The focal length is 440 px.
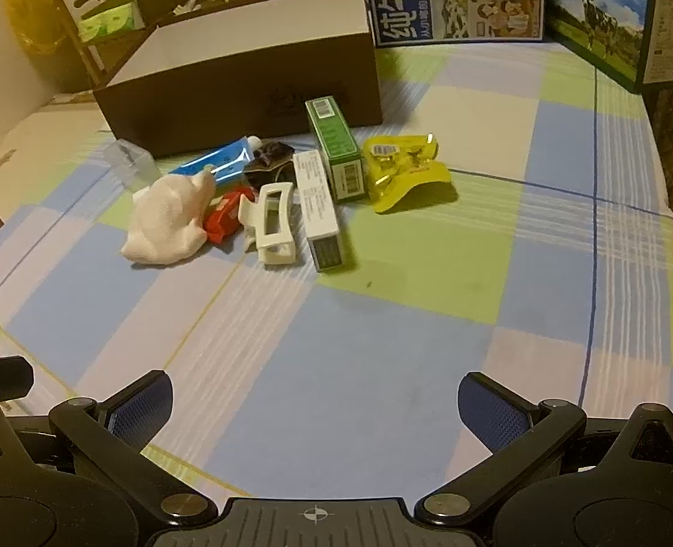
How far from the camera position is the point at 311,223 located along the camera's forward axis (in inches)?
14.18

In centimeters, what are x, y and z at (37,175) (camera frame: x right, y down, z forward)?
(-94.0, -31.0, 116.3)

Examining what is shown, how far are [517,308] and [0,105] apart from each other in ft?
6.654

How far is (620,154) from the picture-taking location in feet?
1.363

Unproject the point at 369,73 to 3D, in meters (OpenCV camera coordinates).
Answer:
(0.037, -0.216, 0.453)

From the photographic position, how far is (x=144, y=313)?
0.373 m

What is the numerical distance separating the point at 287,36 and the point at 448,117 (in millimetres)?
318

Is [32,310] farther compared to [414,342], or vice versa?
[32,310]

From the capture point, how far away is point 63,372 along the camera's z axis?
0.340 m

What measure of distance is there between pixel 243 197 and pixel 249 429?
20.7 cm

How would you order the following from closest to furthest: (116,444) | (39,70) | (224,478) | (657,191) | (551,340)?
(116,444) → (224,478) → (551,340) → (657,191) → (39,70)

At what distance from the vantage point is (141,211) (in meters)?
0.404

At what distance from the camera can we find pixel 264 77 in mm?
455

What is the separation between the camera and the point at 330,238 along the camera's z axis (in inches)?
13.81

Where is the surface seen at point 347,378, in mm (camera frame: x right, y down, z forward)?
(8, 73, 308)

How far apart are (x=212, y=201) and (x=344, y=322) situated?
0.221m

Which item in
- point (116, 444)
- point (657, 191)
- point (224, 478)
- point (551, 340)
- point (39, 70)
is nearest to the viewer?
point (116, 444)

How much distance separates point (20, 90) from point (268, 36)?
1.548 metres

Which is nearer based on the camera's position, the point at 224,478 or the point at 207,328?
the point at 224,478

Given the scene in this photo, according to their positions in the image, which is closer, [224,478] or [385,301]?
[224,478]

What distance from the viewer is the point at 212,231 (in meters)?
0.408

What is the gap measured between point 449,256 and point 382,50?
17.05 inches

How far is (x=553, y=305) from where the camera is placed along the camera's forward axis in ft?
1.043
